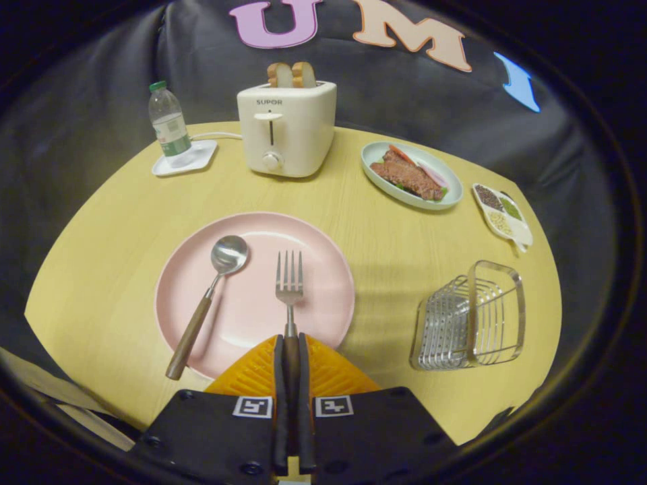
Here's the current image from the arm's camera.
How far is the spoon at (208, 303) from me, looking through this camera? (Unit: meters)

0.185

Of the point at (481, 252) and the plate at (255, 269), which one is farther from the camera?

point at (481, 252)

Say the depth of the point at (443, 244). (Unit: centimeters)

30.6

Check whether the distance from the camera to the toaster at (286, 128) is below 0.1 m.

no

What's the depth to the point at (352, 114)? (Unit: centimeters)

57.9

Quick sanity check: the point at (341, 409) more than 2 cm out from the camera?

yes

